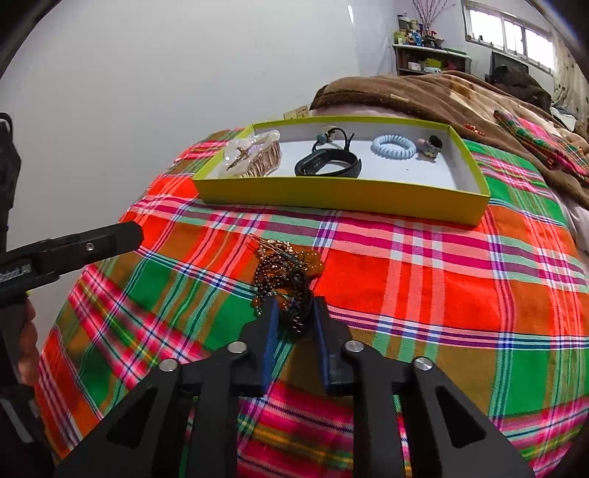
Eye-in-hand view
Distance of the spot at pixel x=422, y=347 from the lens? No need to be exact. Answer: 4 inches.
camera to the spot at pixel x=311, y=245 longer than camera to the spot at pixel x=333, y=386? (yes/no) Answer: Yes.
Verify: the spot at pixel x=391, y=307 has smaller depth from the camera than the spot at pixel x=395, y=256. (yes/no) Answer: Yes.
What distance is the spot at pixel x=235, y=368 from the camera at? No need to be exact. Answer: 3 inches.
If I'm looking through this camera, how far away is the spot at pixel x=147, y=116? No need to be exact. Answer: 25 inches.
